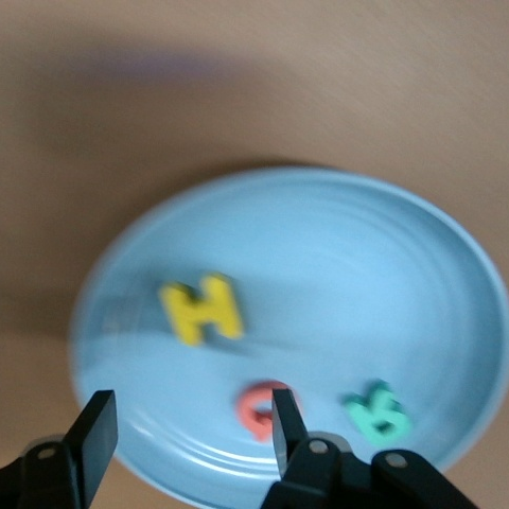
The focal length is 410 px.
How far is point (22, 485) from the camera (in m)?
0.098
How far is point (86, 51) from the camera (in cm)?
15.7
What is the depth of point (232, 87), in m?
0.161
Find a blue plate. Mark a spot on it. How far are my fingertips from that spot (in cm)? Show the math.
Where the fingertips would meet: at (193, 405), depth ≈ 16.4 cm
Blue plate: at (363, 292), depth ≈ 19.1 cm
Forward = object depth - fingertip depth = 19.1 - 16.4 = 2.7 cm
Right of the fingertips ≈ 7.7 cm
Down from the fingertips ≈ -4.3 cm
Straight-line distance = √(forward² + right² + down²) = √(2.7² + 7.7² + (-4.3)²) = 9.2 cm
